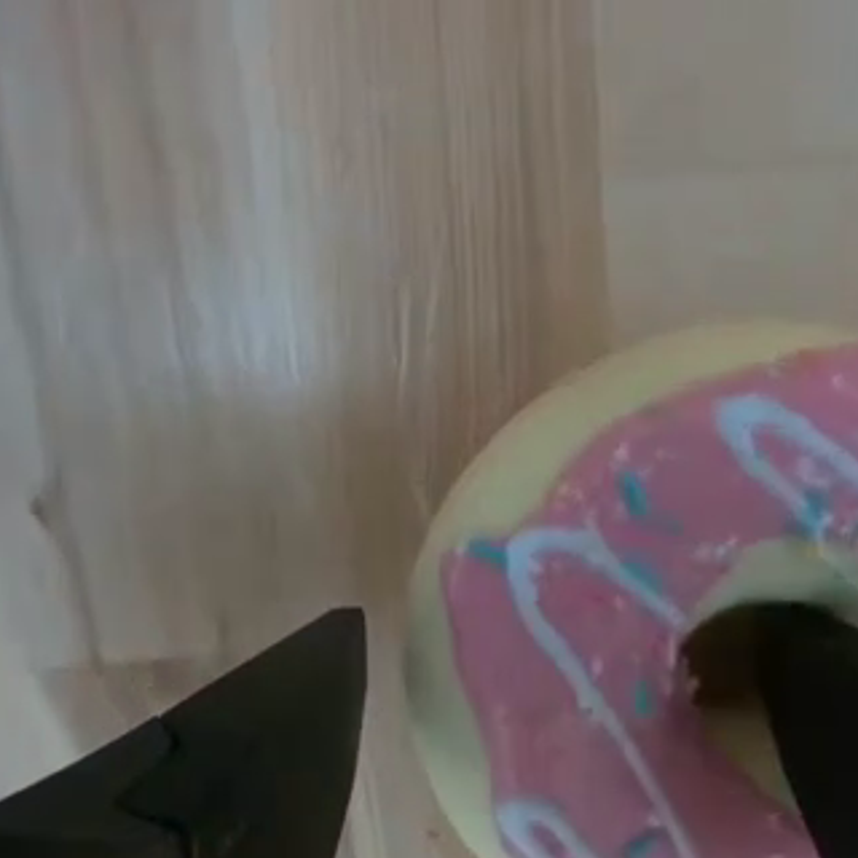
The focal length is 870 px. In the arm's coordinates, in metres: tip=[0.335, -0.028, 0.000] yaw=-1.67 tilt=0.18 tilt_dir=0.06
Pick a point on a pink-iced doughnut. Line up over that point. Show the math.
Pink-iced doughnut: pixel (577, 623)
Where the gripper would land: (576, 642)
Offset right in the image ≈ -0.001 m
Offset up in the image ≈ 0.008 m
Image right, in the arm's axes = (cos(yaw), sin(yaw)) = (cos(-1.67), sin(-1.67)) = (-0.099, -0.995)
Image up, in the arm's axes = (-sin(yaw), cos(yaw)) = (0.995, -0.099)
Move = offset right × image right + offset up × image up = -0.001 × (-0.099, -0.995) + 0.008 × (0.995, -0.099) = (0.008, 0.000) m
New position = tip + move = (0.335, -0.028) + (0.008, 0.000) = (0.343, -0.028) m
Length of the move = √(0.008² + 0.000²) = 0.008 m
Lined up already (within 0.02 m)? 0.008 < 0.02, so yes
